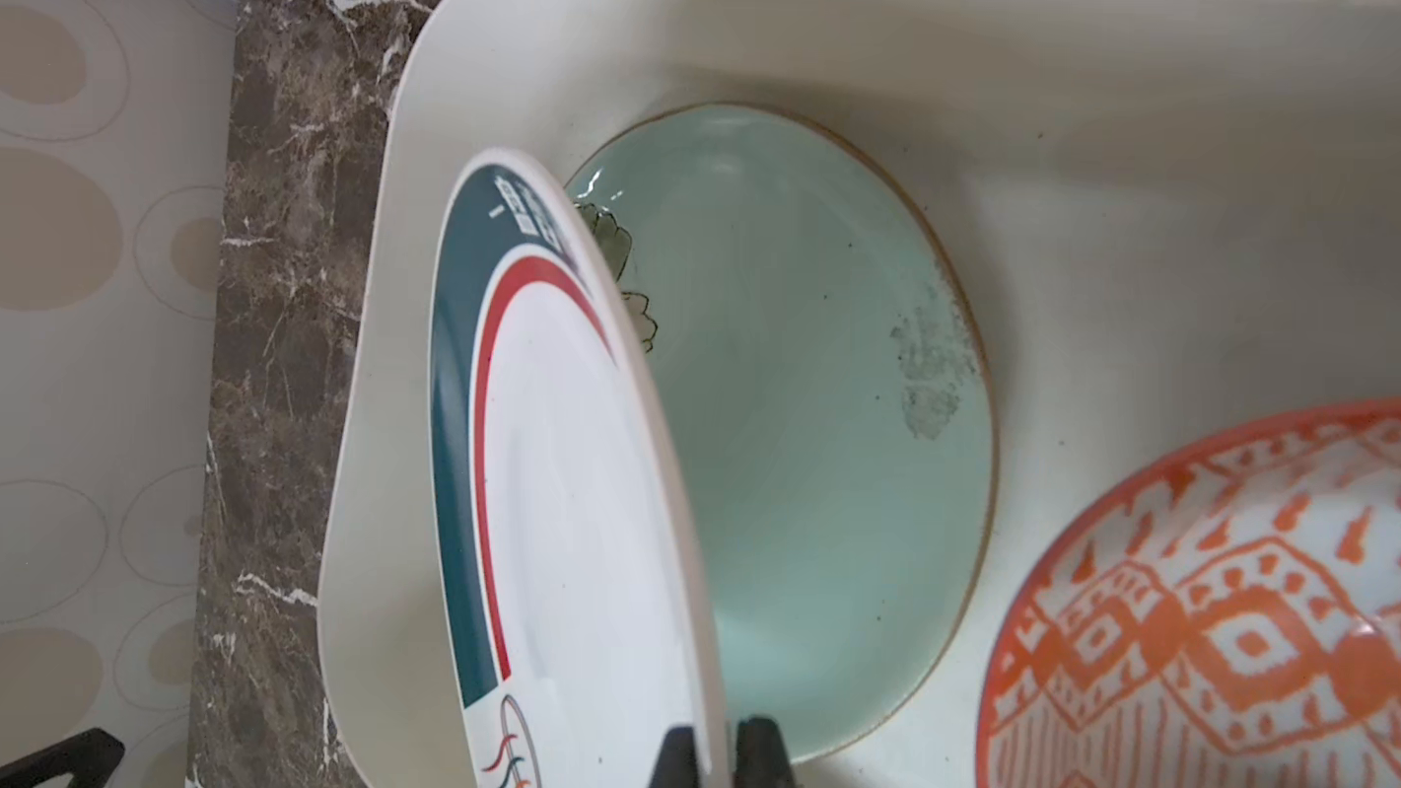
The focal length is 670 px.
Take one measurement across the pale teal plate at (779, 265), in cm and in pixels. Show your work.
Real size ≈ 16.6 cm
Edge pixels: (722, 105), (907, 697)
Size in pixels = √((907 − 722)² + (697 − 105)²) = 620 px
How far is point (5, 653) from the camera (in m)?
0.504
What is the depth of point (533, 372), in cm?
15.6
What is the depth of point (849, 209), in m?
0.186
